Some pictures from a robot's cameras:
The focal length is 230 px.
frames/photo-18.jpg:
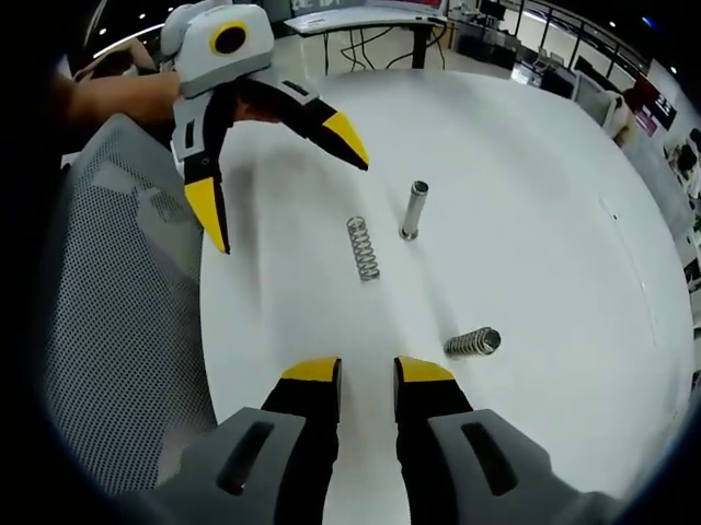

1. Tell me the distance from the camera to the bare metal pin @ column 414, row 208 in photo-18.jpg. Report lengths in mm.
156 millimetres.
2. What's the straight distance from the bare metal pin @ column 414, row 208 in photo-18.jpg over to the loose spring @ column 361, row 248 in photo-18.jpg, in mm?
55 millimetres.
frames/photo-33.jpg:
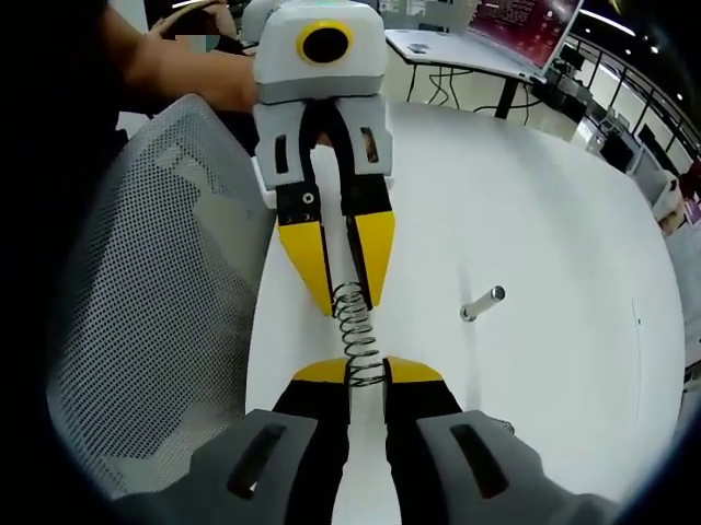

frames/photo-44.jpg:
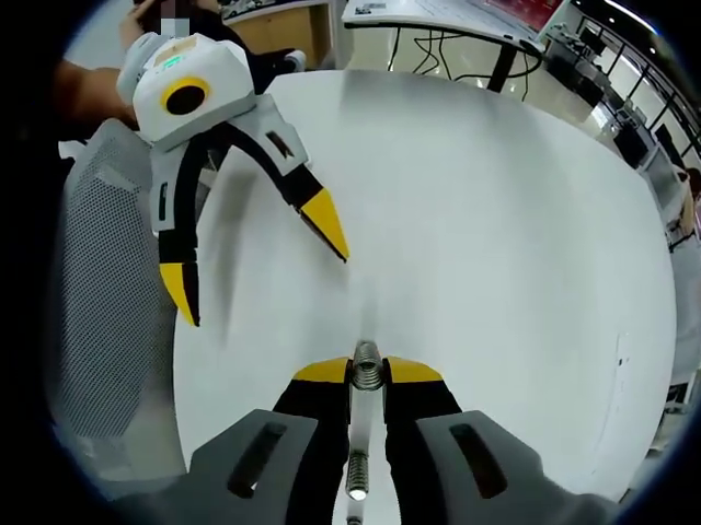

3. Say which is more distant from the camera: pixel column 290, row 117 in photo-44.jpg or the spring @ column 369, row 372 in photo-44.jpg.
Pixel column 290, row 117 in photo-44.jpg.
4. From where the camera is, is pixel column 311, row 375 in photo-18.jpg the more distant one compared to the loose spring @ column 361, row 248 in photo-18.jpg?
No.
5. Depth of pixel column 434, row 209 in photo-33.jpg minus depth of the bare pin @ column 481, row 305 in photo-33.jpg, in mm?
92 millimetres.
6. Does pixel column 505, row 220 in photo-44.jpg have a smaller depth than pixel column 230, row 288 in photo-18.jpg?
No.
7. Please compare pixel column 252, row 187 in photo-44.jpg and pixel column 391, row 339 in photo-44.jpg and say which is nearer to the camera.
Pixel column 391, row 339 in photo-44.jpg.
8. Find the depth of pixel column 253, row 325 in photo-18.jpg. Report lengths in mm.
164 millimetres.
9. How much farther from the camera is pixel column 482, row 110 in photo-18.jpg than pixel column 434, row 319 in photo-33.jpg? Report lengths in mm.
117 millimetres.
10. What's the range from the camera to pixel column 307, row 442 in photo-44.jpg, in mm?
44 millimetres.
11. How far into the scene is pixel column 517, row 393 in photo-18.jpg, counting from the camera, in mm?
129 millimetres.
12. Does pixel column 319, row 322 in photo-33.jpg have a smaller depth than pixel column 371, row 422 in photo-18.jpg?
No.
